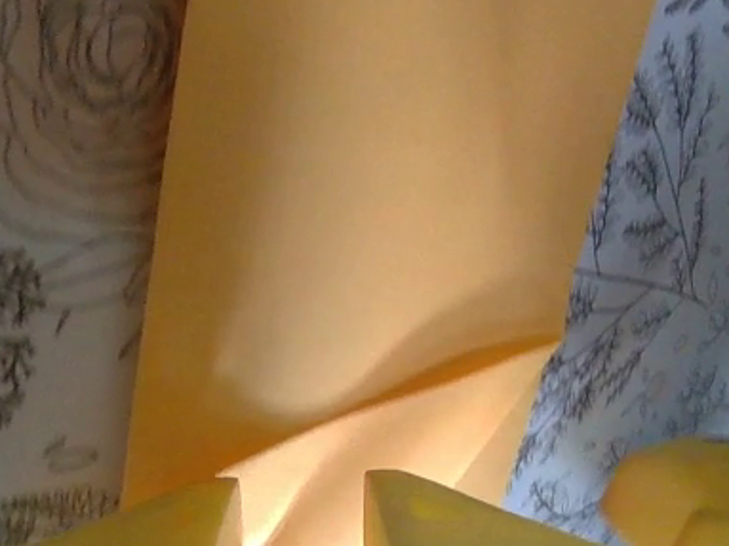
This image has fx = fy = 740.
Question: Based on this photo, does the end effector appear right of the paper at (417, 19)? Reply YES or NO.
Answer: NO.

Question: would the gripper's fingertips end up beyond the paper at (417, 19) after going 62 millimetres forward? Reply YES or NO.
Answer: YES.

